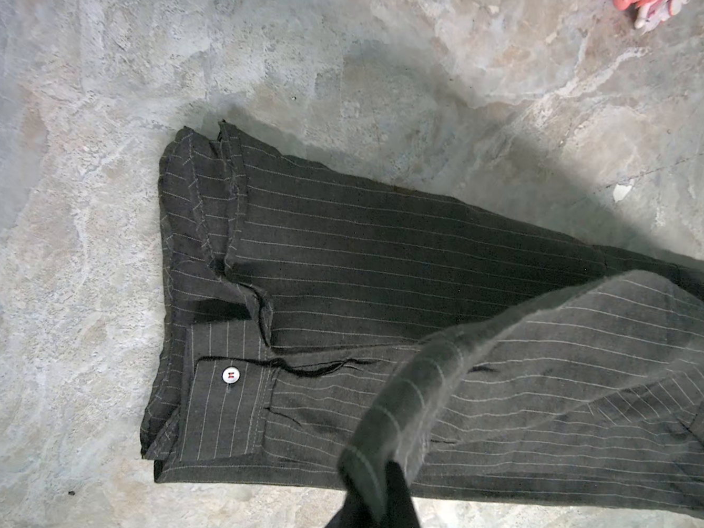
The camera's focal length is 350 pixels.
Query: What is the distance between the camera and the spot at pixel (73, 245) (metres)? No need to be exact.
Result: It's about 0.25m away.
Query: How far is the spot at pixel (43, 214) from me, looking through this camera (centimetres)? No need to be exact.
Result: 24cm, roughly.
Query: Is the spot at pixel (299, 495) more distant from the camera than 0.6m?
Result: No
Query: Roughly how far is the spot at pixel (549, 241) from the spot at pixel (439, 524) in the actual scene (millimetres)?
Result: approx 280mm
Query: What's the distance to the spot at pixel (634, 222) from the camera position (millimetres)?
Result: I'd estimate 322mm.
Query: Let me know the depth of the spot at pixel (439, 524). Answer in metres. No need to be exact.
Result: Around 0.35m.
